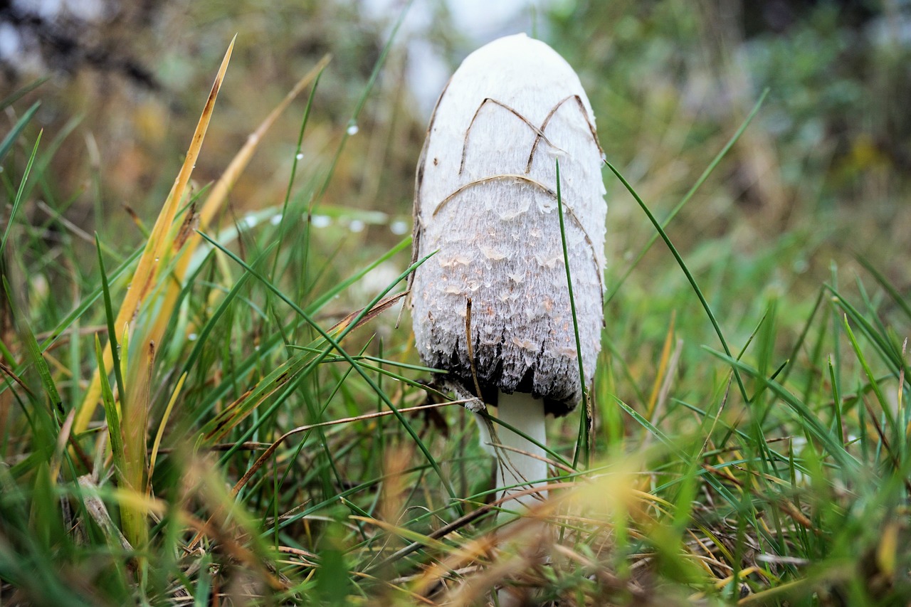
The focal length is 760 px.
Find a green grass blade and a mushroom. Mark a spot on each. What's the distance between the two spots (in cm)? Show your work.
Green grass blade: at (686, 272), depth ≈ 19.6 cm
Mushroom: at (509, 245), depth ≈ 19.8 cm
Difference across the image ≈ 4.6 cm
Depth difference = 19.8 - 19.6 = 0.2 cm
Straight-line distance = sqrt(difference across the image^2 + depth difference^2) = sqrt(4.6^2 + 0.2^2) = 4.6 cm
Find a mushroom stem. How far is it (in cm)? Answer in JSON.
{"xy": [514, 460], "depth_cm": 23.2}
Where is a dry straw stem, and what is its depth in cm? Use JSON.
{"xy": [154, 244], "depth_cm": 21.9}
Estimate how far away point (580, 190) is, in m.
0.21
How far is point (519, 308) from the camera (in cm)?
19.7
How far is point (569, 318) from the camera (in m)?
0.20
